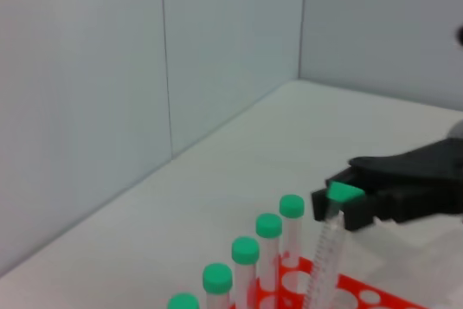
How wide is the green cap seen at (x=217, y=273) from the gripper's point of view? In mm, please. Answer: 20 mm
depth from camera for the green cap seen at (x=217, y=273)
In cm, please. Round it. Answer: 36 cm
